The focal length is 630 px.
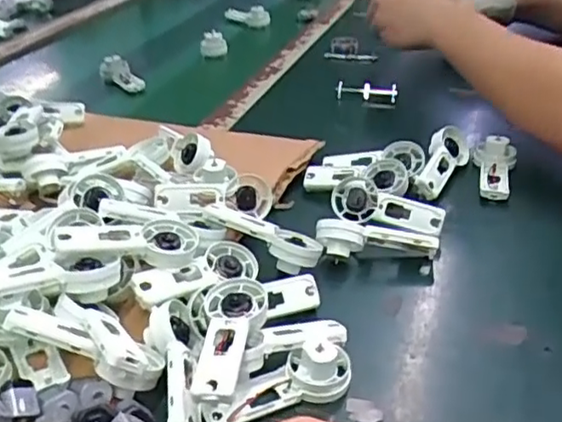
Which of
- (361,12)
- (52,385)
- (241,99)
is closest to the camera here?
(52,385)

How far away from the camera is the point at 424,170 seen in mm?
554

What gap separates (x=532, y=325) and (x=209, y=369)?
22.2 centimetres

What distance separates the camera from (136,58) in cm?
128.8

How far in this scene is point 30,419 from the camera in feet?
1.102

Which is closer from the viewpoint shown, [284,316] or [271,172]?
[284,316]

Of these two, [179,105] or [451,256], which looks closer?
[451,256]

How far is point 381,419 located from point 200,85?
1004mm

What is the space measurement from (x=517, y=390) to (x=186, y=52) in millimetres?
951

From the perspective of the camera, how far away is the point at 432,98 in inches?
28.94

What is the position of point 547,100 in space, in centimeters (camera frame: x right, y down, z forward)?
(31.7, -13.1, 74.7)

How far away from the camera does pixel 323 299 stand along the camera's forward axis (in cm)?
44.9

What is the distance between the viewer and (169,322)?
1.294 ft

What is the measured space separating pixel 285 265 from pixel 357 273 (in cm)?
6.4

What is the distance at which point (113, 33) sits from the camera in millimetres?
1236

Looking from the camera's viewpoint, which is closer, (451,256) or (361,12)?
(451,256)

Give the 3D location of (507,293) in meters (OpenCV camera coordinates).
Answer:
(0.163, 0.059, 0.455)

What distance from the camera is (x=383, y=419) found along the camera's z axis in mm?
368

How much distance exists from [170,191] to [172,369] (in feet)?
0.520

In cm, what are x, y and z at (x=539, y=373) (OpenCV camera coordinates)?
(16.2, 10.2, 39.6)

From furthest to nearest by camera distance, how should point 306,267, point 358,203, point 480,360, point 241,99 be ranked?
point 241,99
point 358,203
point 306,267
point 480,360

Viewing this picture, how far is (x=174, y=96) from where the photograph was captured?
1353mm

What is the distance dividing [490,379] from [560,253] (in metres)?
0.151
